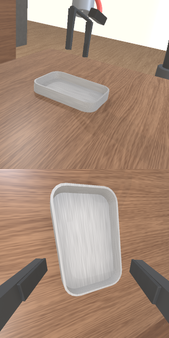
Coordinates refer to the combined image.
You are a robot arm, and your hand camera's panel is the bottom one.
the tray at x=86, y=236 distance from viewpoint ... 20 centimetres
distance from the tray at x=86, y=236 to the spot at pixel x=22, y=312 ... 18 centimetres
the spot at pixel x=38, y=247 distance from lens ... 18 centimetres
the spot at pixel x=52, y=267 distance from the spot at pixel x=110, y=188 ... 20 centimetres
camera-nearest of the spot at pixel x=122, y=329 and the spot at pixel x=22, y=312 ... the spot at pixel x=22, y=312
